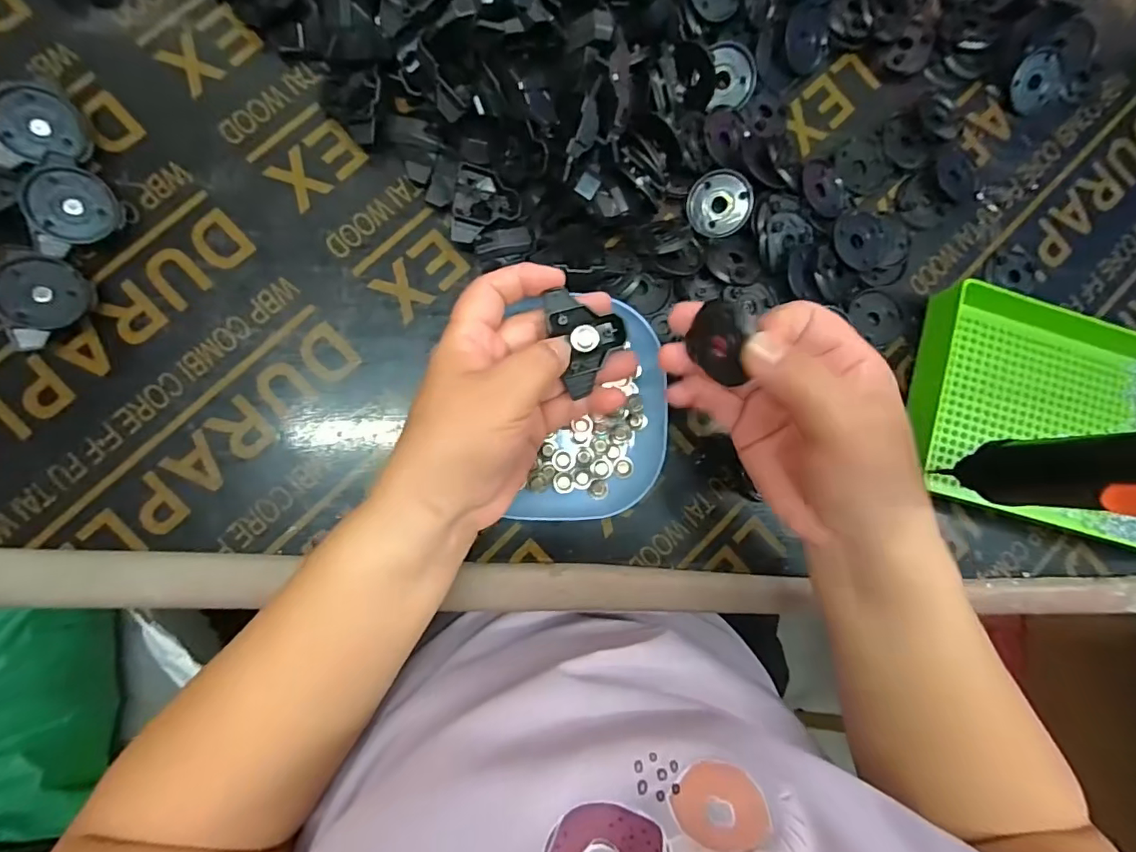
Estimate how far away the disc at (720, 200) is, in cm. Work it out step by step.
Opposite edges: (720, 169), (720, 238)
Physical size: about 4.8 cm
Apparent size = 238 - 169 = 69 px
Focal length: about 520 px
Distance from the camera = focal length * physical size / apparent size = 520 * 4.8 / 69 = 36.2 cm
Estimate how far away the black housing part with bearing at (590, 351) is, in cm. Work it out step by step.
Opposite edges: (570, 293), (571, 398)
Physical size: about 5.8 cm
Apparent size = sqrt((571 - 570)^2 + (398 - 293)^2) = 105 px
Distance from the camera = focal length * physical size / apparent size = 520 * 5.8 / 105 = 28.7 cm
